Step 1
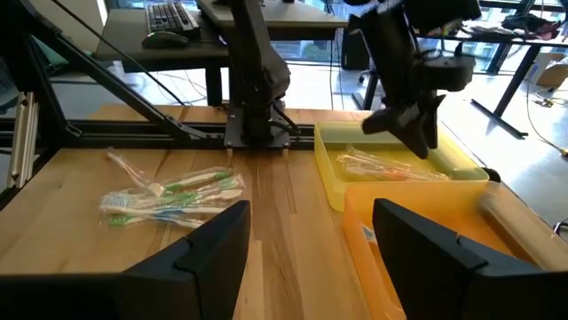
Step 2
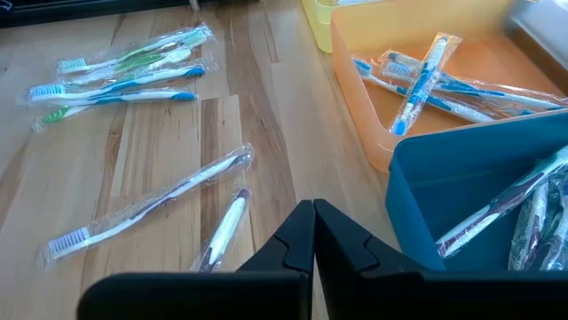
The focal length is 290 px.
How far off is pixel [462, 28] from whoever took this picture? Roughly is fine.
about 36 cm
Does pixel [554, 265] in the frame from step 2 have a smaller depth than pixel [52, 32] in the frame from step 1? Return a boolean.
true
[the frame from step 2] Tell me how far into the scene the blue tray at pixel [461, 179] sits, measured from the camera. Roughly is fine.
about 26 cm
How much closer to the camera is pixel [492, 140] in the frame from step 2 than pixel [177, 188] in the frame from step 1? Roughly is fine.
21 cm
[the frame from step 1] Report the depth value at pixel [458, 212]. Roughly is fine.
about 46 cm
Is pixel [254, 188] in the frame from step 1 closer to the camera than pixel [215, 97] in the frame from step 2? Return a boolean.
false
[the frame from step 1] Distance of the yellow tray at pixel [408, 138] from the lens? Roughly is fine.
about 39 cm
